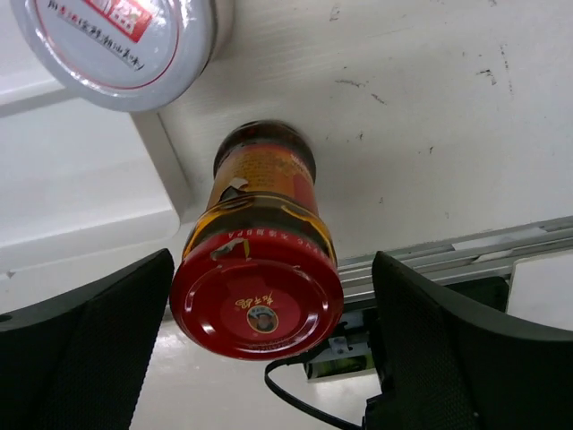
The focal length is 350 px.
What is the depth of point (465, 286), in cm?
31.5
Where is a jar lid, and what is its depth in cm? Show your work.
Pixel: (257, 291)
Edge pixels: (171, 306), (339, 282)
Span in pixels = sqrt((339 - 171)^2 + (306 - 282)^2) = 170 px
True span: about 6.0 cm
Distance = focal length * true span / span in pixels = 350 * 6.0 / 170 = 12.4 cm
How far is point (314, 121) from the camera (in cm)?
22.8
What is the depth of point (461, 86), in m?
0.218
